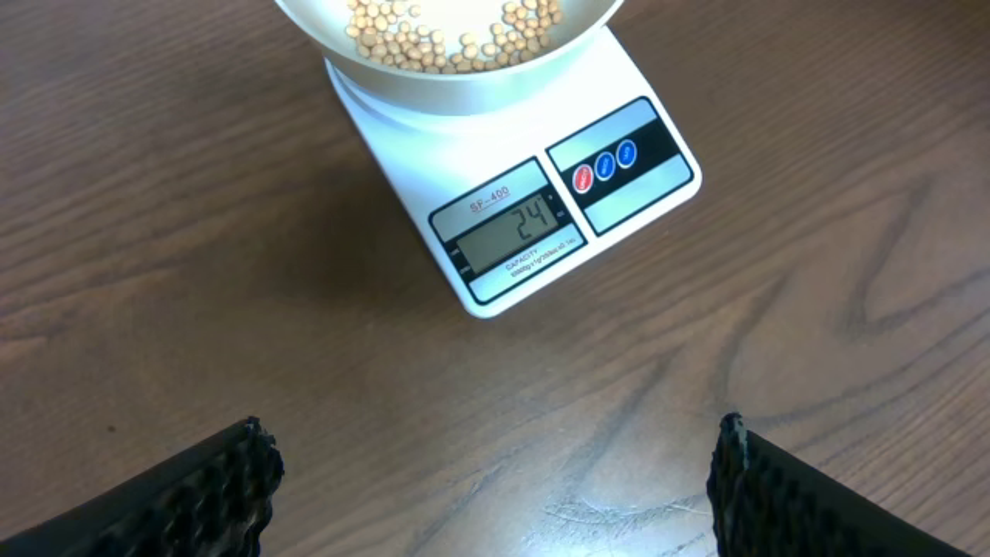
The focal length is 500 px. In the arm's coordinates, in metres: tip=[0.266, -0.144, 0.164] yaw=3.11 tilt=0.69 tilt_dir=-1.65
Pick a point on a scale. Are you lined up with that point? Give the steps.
Scale: pixel (531, 180)
Where the gripper would land if it went straight down: (482, 420)
Error right in the image ≈ 0.022 m
Error up in the image ≈ 0.124 m
Image right, in the arm's axes = (cos(yaw), sin(yaw)) = (cos(3.11), sin(3.11)) = (-1.000, 0.032)
Image up, in the arm's axes = (-sin(yaw), cos(yaw)) = (-0.032, -1.000)
Move = error right × image right + error up × image up = 0.022 × (-1.000, 0.032) + 0.124 × (-0.032, -1.000) = (-0.026, -0.123) m
Goal = tip + move = (0.266, -0.144) + (-0.026, -0.123) = (0.240, -0.267) m
Length of the move = √((-0.026)² + (-0.123)²) = 0.126 m
Lined up (within 0.02 m)? 0.126 ≥ 0.02, so no
